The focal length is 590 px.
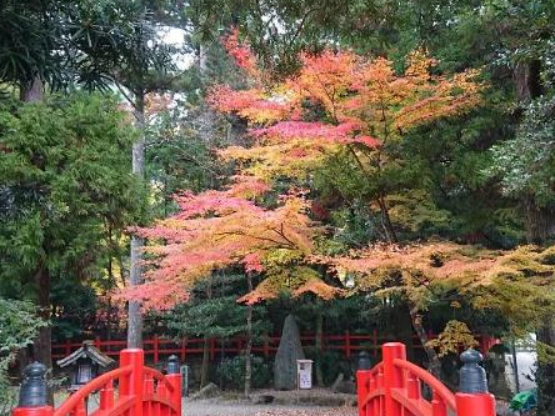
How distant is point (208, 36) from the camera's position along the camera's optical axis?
22.1ft

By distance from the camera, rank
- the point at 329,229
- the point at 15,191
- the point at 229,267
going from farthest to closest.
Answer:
the point at 229,267 > the point at 329,229 > the point at 15,191

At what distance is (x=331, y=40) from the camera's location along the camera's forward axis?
7518mm

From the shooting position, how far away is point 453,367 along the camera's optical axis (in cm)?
1556

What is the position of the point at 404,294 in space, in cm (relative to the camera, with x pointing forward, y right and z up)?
(919, 196, -133)

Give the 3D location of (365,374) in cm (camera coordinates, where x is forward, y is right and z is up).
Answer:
(685, 101, -191)

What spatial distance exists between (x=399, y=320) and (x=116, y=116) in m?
9.42

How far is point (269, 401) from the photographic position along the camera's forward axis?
14.5 meters

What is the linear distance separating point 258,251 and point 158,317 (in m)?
9.58

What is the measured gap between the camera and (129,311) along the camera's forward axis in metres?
16.4

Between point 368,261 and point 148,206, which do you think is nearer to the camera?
point 368,261

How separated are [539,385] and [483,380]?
25.7 feet

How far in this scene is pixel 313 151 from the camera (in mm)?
9461

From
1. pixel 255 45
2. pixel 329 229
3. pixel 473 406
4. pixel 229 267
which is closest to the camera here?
pixel 473 406

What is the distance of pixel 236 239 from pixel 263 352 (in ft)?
29.6

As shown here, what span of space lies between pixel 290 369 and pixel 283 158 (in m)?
8.70

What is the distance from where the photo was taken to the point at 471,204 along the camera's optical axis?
10855mm

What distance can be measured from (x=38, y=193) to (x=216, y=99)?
877 cm

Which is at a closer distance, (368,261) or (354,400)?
(368,261)

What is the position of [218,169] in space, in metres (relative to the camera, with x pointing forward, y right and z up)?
(17.00, -1.70, 1.11)

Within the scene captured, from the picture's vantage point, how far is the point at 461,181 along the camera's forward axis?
10.2 m

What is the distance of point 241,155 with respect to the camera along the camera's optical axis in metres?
9.51

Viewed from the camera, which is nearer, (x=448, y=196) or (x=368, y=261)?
(x=368, y=261)
